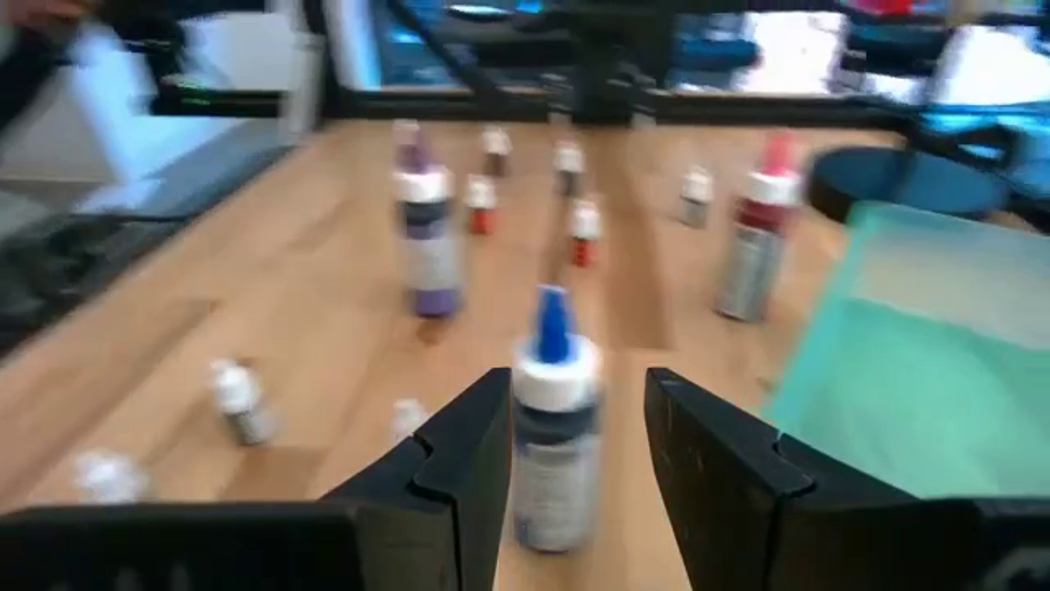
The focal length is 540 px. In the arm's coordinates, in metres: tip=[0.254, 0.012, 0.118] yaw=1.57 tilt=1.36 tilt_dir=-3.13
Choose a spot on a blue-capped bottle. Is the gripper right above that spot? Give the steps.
Blue-capped bottle: at (560, 358)
Going straight down, the gripper lands: below the image
Gap right in the image ≈ -0.003 m
Gap up in the image ≈ 0.053 m
Image right, in the arm's axes = (cos(yaw), sin(yaw)) = (cos(1.57), sin(1.57)) = (0.001, 1.000)
Image up, in the arm's axes = (-sin(yaw), cos(yaw)) = (-1.000, 0.001)
Move = gap right × image right + gap up × image up = -0.003 × (0.001, 1.000) + 0.053 × (-1.000, 0.001) = (-0.053, -0.003) m
Target = tip + move = (0.254, 0.012) + (-0.053, -0.003) = (0.201, 0.009) m
Length of the move = √((-0.053)² + (-0.003)²) = 0.053 m
Lined up (within 0.02 m)? 0.053 ≥ 0.02, so no
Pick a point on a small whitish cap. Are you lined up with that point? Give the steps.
Small whitish cap: at (479, 186)
Going straight down, the gripper lands: below the image
Gap right in the image ≈ -0.058 m
Gap up in the image ≈ 0.328 m
Image right, in the arm's axes = (cos(yaw), sin(yaw)) = (cos(1.57), sin(1.57)) = (0.001, 1.000)
Image up, in the arm's axes = (-sin(yaw), cos(yaw)) = (-1.000, 0.001)
Move = gap right × image right + gap up × image up = -0.058 × (0.001, 1.000) + 0.328 × (-1.000, 0.001) = (-0.328, -0.058) m
Target = tip + move = (0.254, 0.012) + (-0.328, -0.058) = (-0.074, -0.046) m
Length of the move = √((-0.328)² + (-0.058)²) = 0.333 m
Lined up (within 0.02 m)? 0.333 ≥ 0.02, so no
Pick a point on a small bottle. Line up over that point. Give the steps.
Small bottle: at (235, 384)
Going straight down, the gripper lands: below the image
Gap right in the image ≈ -0.154 m
Gap up in the image ≈ 0.105 m
Image right, in the arm's axes = (cos(yaw), sin(yaw)) = (cos(1.57), sin(1.57)) = (0.001, 1.000)
Image up, in the arm's axes = (-sin(yaw), cos(yaw)) = (-1.000, 0.001)
Move = gap right × image right + gap up × image up = -0.154 × (0.001, 1.000) + 0.105 × (-1.000, 0.001) = (-0.105, -0.154) m
Target = tip + move = (0.254, 0.012) + (-0.105, -0.154) = (0.149, -0.142) m
Length of the move = √((-0.105)² + (-0.154)²) = 0.186 m
Lined up already (within 0.02 m)? 0.186 ≥ 0.02, so no
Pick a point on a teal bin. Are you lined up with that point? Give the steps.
Teal bin: at (913, 394)
Going straight down, the gripper lands: below the image
Gap right in the image ≈ 0.194 m
Gap up in the image ≈ 0.135 m
Image right, in the arm's axes = (cos(yaw), sin(yaw)) = (cos(1.57), sin(1.57)) = (0.001, 1.000)
Image up, in the arm's axes = (-sin(yaw), cos(yaw)) = (-1.000, 0.001)
Move = gap right × image right + gap up × image up = 0.194 × (0.001, 1.000) + 0.135 × (-1.000, 0.001) = (-0.135, 0.194) m
Target = tip + move = (0.254, 0.012) + (-0.135, 0.194) = (0.119, 0.206) m
Length of the move = √((-0.135)² + 0.194²) = 0.236 m
Lined up (within 0.02 m)? 0.236 ≥ 0.02, so no
